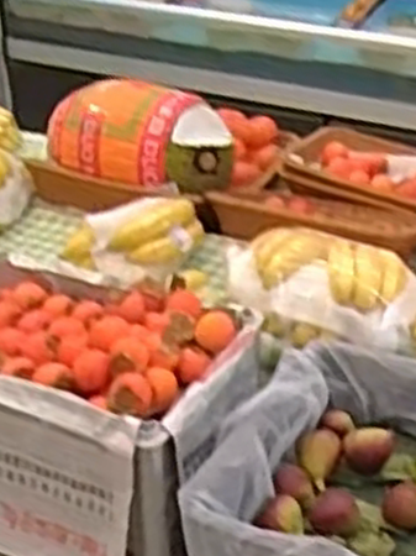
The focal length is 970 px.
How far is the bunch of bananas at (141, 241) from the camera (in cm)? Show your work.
Edges: (61, 252), (205, 233)
Physical span: about 21.4 cm
Span in pixels = sqrt((205 - 61)^2 + (252 - 233)^2) = 145 px
Depth = focal length * physical span / span in pixels = 970 * 21.4 / 145 = 143.2 cm
